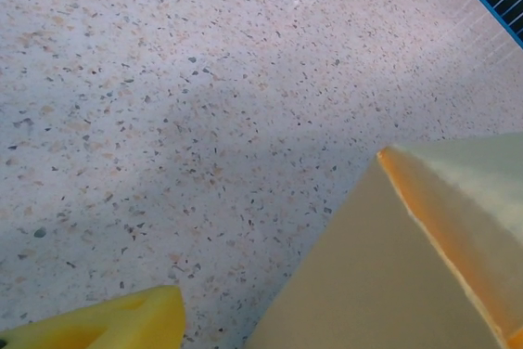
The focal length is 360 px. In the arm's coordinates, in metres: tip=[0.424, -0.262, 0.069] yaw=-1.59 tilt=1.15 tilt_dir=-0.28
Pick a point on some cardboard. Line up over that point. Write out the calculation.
Cardboard: pixel (460, 238)
Going straight down, the gripper lands at: (301, 305)
Gap right in the picture ≈ 0.003 m
Gap up in the picture ≈ 0.000 m
Picture right, in the arm's axes = (cos(yaw), sin(yaw)) = (cos(-1.59), sin(-1.59)) = (-0.019, -1.000)
Picture up, in the arm's axes = (-sin(yaw), cos(yaw)) = (1.000, -0.019)
Move = gap right × picture right + gap up × picture up = 0.003 × (-0.019, -1.000) + 0.000 × (1.000, -0.019) = (0.000, -0.003) m
Target = tip + move = (0.424, -0.262) + (0.000, -0.003) = (0.424, -0.265) m
Distance to move = √(0.000² + (-0.003)²) = 0.003 m
Lined up already (within 0.02 m)? 0.003 < 0.02, so yes
